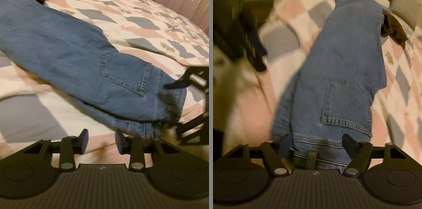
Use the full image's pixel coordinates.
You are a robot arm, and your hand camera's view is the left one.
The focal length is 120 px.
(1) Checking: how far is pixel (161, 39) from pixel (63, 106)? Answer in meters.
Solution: 0.485 meters
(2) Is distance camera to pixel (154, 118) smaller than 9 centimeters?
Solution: no
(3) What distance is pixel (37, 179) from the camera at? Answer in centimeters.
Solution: 4.5 centimeters
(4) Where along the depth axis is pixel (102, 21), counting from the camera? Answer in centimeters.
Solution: 41.0 centimeters
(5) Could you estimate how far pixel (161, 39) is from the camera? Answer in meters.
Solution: 0.434 meters
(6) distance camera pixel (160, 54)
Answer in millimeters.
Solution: 398 millimeters
